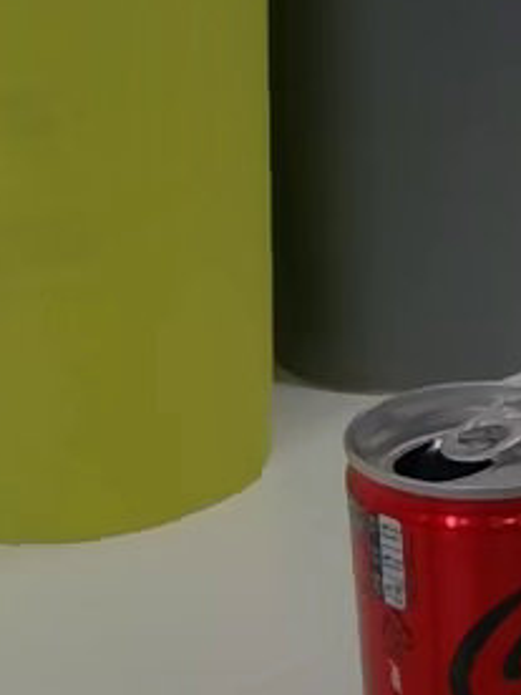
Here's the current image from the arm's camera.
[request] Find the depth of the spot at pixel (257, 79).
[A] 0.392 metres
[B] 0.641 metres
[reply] [A]
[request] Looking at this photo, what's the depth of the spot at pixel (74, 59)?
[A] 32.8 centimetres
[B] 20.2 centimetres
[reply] [A]
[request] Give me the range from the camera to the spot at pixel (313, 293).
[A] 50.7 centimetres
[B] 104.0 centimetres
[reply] [A]
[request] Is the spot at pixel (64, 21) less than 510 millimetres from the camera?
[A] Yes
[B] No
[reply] [A]
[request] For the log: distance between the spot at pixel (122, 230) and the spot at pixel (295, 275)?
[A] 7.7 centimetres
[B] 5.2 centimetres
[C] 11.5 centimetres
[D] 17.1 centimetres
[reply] [D]
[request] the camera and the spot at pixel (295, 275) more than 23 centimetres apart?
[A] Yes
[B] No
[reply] [A]
